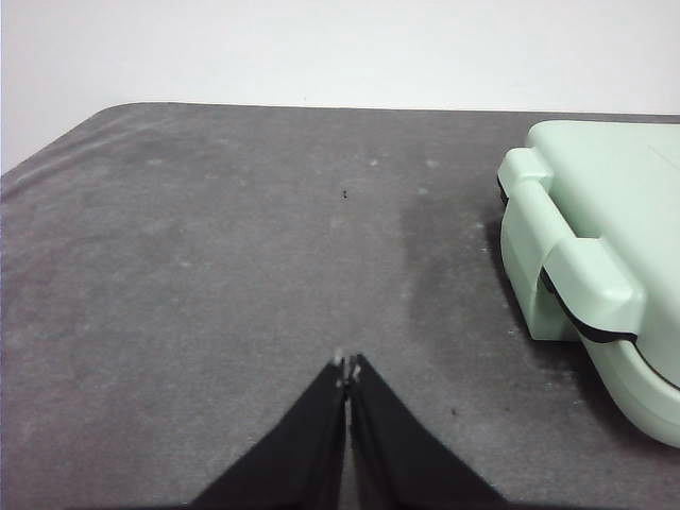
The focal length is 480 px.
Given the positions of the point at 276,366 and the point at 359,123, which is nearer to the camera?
the point at 276,366

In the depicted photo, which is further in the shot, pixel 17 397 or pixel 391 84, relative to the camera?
pixel 391 84

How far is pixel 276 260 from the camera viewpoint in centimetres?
36.9

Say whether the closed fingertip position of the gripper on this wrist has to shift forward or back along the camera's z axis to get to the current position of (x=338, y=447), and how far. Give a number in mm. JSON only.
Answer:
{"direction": "back", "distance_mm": 20}

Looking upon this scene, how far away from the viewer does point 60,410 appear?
25.3 centimetres

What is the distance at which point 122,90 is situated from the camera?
691 mm

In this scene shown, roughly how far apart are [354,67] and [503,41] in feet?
0.66

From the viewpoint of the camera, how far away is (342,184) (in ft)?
1.58

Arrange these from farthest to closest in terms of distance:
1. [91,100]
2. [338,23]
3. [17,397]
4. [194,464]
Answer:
1. [91,100]
2. [338,23]
3. [17,397]
4. [194,464]

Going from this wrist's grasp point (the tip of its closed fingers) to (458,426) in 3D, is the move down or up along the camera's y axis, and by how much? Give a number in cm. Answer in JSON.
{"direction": "down", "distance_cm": 5.8}

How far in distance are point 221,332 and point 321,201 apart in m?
0.18

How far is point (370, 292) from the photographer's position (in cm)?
33.7

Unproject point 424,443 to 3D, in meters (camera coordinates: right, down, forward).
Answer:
(0.013, 0.031, 0.080)

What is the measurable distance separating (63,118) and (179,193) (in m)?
0.39

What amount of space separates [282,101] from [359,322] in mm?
476

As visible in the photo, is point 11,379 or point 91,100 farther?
point 91,100

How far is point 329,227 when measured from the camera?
16.18 inches

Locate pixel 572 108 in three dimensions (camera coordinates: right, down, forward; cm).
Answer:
(31.8, -20.8, 68.8)

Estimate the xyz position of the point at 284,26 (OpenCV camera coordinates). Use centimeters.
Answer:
(-8.4, -30.3, 64.0)

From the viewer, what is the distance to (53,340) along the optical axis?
29.6 centimetres

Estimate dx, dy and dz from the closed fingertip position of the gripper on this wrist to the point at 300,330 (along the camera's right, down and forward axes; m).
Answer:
(-0.031, 0.018, 0.181)

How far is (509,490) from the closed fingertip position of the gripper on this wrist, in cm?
14.2

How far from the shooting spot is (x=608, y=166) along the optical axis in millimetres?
302

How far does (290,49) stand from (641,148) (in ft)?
1.56

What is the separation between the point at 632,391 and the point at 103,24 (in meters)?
0.72

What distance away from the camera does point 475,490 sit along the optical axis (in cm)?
6.8

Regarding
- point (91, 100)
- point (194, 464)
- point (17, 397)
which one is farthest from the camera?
point (91, 100)
